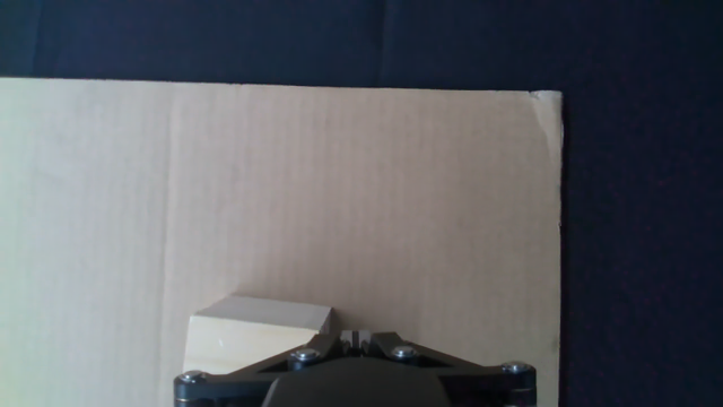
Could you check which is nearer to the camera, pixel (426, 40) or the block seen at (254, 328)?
The block seen at (254, 328).
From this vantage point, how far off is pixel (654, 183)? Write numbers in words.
Thirty centimetres.
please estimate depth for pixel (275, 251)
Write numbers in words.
Thirty centimetres.
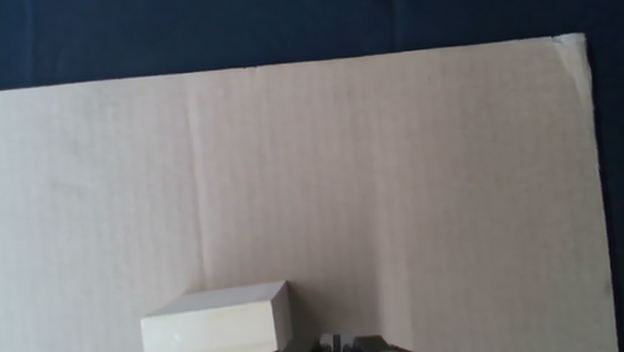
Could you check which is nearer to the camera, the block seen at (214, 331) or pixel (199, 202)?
The block seen at (214, 331).
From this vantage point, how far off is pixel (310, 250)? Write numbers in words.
Thirty-two centimetres.
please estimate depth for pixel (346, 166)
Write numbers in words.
Thirty-two centimetres.
